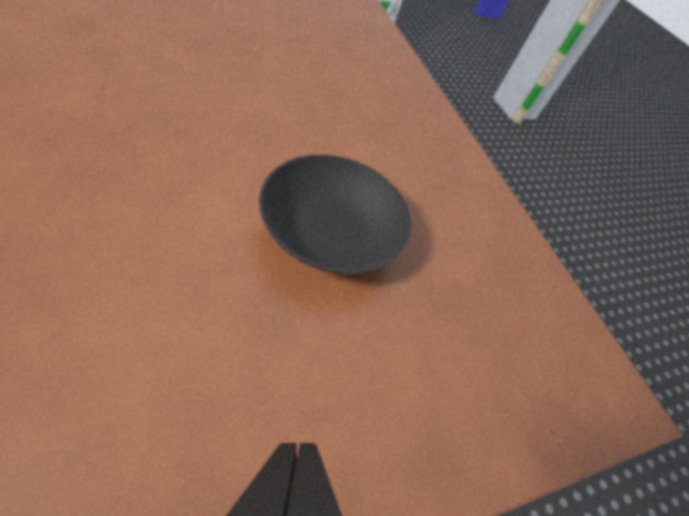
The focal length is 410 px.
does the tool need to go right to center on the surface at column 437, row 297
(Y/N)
Y

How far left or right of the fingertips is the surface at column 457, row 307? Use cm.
Right: 11.6 cm

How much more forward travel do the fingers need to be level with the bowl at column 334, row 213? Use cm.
31.8 cm

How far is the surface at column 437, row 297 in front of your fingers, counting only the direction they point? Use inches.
10.9 in

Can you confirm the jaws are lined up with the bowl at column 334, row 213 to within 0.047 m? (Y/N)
Y

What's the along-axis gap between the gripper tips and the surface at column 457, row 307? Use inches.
10.8 in

